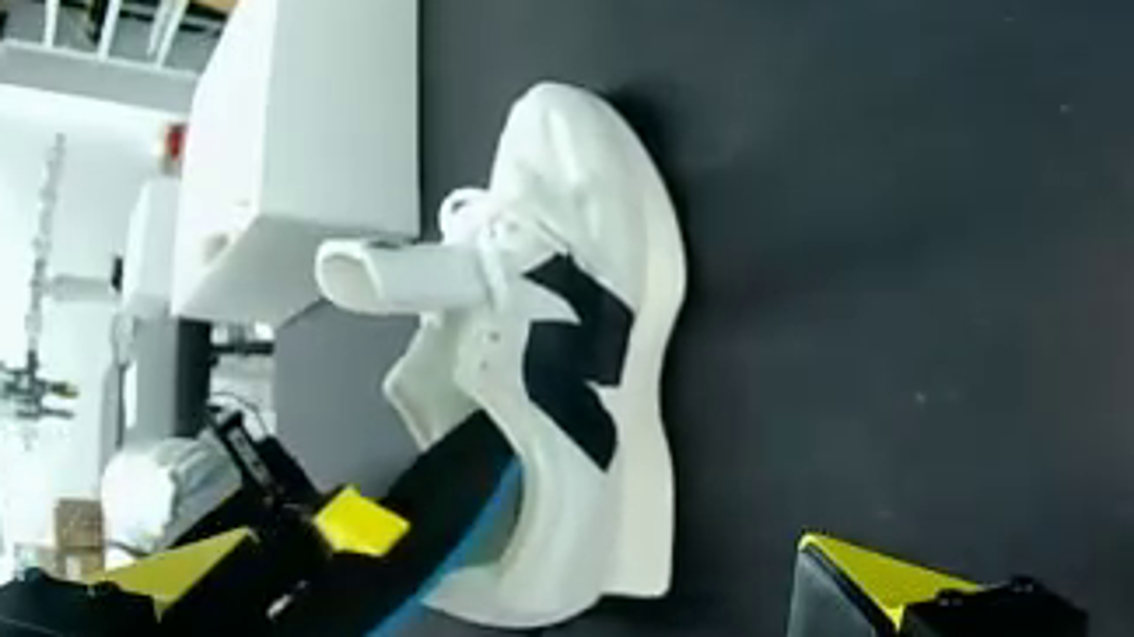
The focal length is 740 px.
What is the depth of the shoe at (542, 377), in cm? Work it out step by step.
Actual size ≈ 21.0 cm
Edge pixels: (476, 190), (619, 592)
Apparent size = sqrt((619 - 476)^2 + (592 - 190)^2) = 427 px
Distance = focal length * actual size / apparent size = 740 * 21.0 / 427 = 36.4 cm
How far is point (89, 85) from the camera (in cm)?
433.7
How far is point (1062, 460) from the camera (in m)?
0.210
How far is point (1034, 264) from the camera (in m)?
0.228
